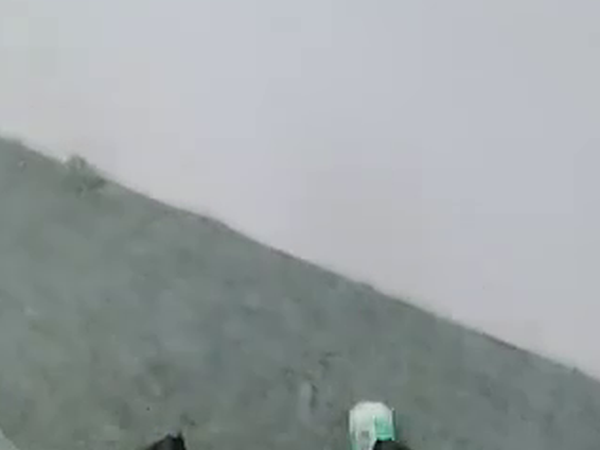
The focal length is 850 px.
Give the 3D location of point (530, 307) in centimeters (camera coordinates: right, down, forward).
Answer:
(14.6, 5.2, 54.4)

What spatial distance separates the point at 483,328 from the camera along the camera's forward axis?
55.8cm

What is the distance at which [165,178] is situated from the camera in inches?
24.52

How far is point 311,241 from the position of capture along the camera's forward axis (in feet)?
1.933

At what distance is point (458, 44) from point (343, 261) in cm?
17.5

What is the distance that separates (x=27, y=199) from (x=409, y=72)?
0.264 m

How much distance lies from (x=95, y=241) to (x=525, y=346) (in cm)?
28.2

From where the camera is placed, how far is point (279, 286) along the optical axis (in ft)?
1.720

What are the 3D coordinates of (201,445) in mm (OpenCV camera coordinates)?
(-48, 107, 406)

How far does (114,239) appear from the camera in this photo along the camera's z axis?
540 mm

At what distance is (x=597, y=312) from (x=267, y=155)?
229 millimetres

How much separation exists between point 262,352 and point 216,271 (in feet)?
0.250

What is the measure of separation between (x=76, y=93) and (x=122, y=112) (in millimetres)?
39

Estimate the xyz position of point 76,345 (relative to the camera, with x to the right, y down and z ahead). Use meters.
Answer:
(-0.120, 0.064, 0.450)

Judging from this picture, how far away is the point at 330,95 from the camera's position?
523 mm

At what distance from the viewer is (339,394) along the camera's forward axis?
1.485 ft

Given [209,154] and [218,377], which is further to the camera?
[209,154]

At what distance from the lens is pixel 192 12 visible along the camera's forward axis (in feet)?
1.775

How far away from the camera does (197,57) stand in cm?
55.5
